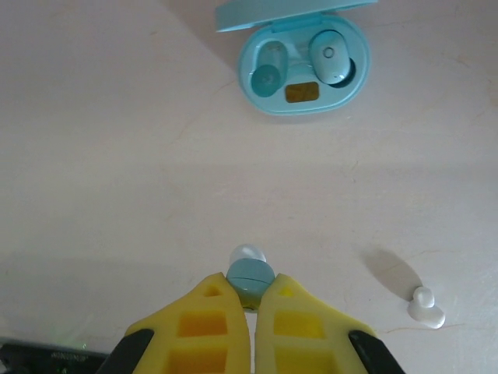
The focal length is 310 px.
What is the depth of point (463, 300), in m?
0.193
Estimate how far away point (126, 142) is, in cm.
19.4
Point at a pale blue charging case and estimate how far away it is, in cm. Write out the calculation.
Pixel: (284, 87)
Edges: (240, 57), (369, 57)
Span in pixels = 369 − 240 = 129 px
Real span ≈ 5.7 cm
Distance = focal length × real span ÷ span in pixels = 310 × 5.7 ÷ 129 = 13.7 cm
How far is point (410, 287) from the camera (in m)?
0.197
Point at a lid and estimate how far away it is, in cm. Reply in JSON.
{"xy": [237, 15], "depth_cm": 10.4}
